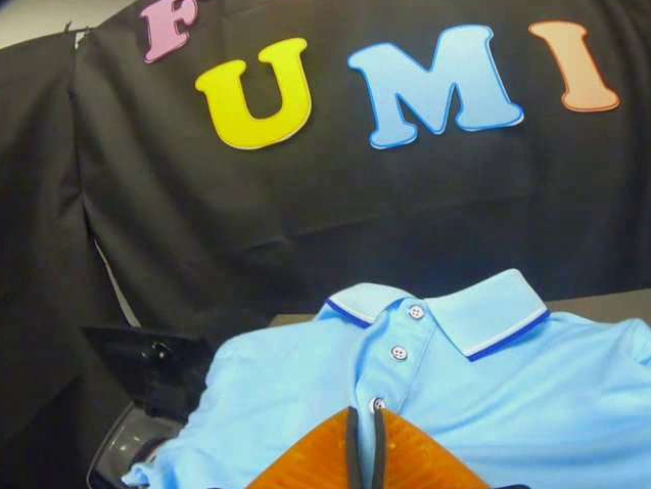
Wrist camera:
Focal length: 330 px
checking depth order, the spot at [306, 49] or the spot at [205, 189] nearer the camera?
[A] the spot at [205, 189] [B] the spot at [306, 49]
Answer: B
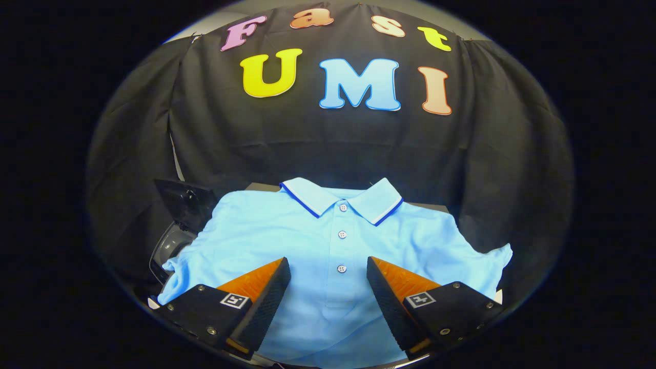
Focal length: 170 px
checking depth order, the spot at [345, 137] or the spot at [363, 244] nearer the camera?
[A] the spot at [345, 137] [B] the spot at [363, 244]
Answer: B
